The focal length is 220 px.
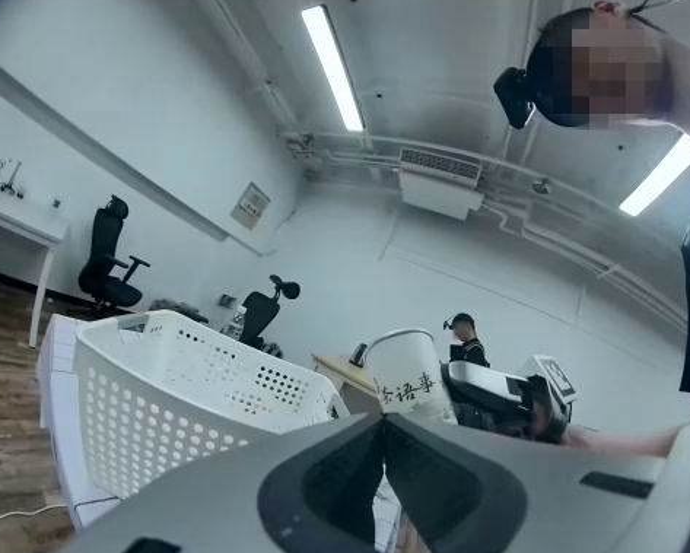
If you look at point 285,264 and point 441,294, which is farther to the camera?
point 285,264

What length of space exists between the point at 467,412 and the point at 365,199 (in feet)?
11.25

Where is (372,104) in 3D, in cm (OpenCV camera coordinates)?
(26.3, -205.6, 230.7)

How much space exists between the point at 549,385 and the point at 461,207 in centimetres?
265.0

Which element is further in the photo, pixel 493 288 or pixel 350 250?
pixel 350 250

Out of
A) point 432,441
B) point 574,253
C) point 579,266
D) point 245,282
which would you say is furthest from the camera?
point 245,282

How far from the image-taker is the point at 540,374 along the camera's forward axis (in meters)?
0.17

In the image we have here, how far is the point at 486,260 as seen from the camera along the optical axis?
7.972 feet

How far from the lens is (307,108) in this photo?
8.605 feet

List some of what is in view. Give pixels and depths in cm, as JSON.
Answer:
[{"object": "cup", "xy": [404, 377], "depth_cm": 16.1}]

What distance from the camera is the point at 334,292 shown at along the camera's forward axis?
292.4 centimetres

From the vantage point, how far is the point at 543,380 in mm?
150

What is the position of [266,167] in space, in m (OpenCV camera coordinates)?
(-1.150, -1.584, 3.048)

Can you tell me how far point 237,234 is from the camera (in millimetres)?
3028

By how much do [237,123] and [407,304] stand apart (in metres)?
3.08

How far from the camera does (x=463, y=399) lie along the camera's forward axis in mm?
154

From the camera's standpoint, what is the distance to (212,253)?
111.64 inches

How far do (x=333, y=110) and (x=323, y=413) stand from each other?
320.7cm
